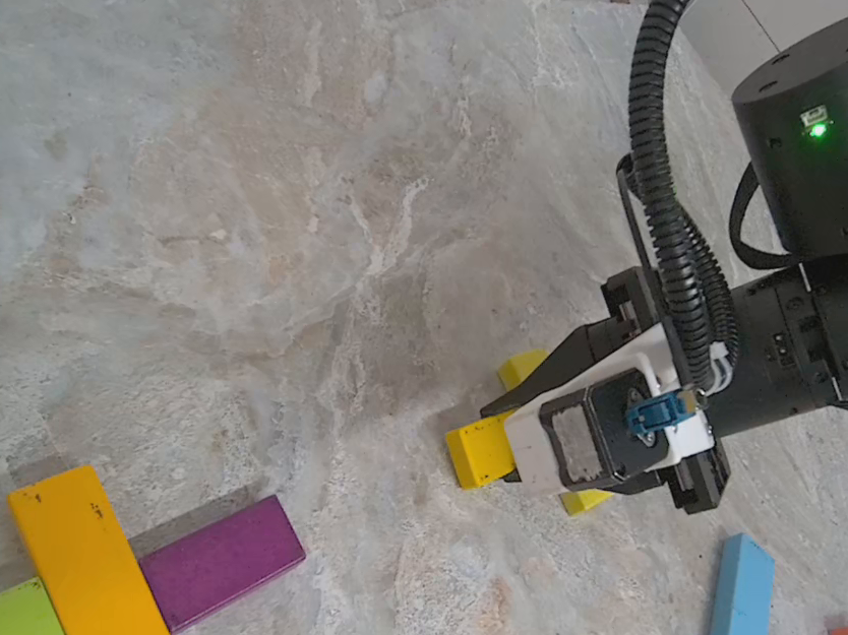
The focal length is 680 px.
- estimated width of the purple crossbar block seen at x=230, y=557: 28 mm.
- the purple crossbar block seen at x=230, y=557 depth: 260 mm.
